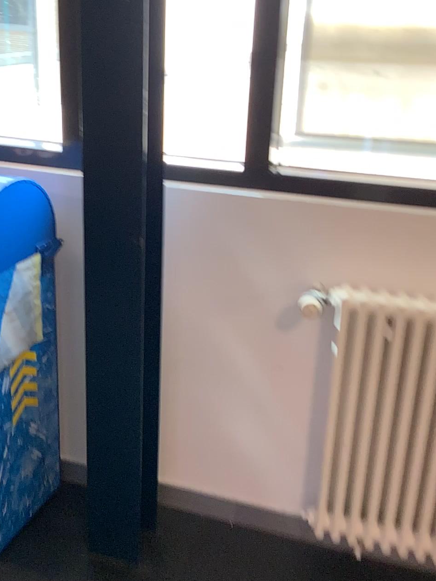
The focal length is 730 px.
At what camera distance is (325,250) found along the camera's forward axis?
6.35 feet

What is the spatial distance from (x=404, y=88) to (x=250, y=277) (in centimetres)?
65

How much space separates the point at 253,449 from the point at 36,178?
3.37 ft

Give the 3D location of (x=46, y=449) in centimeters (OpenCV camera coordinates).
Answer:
(-54, 50, 230)

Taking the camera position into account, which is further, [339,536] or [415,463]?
[339,536]

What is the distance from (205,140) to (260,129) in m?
0.16

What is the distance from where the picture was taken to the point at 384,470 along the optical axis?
80.9 inches

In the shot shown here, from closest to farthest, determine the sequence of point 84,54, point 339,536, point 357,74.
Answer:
point 84,54
point 357,74
point 339,536

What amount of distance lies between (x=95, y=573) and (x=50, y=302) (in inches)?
30.9

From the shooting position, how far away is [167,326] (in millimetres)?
2144

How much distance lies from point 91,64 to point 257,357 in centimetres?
94

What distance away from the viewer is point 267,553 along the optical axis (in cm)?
222

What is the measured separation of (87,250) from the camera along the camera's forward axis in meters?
1.81

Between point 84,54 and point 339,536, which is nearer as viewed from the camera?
point 84,54

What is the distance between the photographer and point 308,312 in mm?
1997

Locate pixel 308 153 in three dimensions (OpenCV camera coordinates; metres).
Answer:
(0.25, -0.38, 2.02)

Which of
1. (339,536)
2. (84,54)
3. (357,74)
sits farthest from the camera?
(339,536)

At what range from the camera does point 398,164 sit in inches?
77.0

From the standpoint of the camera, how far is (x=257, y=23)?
1815 millimetres

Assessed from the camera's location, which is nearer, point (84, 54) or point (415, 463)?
point (84, 54)

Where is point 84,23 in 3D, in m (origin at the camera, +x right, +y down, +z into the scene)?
(-0.30, -0.61, 1.62)

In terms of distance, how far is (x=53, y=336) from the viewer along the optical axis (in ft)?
7.07

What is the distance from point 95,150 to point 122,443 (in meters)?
0.80
